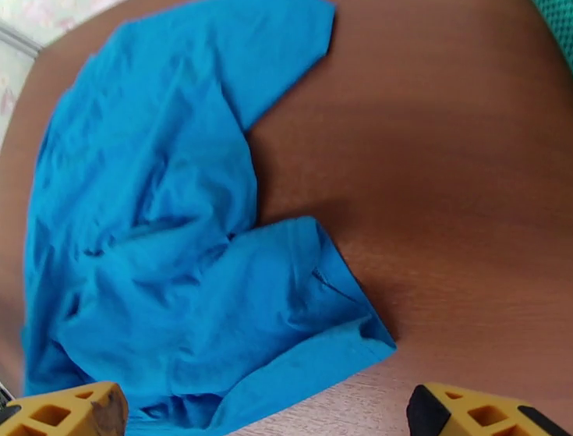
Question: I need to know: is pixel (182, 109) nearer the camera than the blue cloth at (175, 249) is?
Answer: No.

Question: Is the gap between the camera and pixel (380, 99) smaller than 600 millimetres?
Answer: Yes.

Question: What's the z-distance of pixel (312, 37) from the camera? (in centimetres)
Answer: Roughly 26.3 centimetres.

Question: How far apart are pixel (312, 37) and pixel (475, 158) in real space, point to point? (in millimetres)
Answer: Roughly 175 millimetres.

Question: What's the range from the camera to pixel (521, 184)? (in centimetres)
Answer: Roughly 19.8 centimetres.

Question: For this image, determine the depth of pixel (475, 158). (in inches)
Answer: Roughly 8.4 inches.

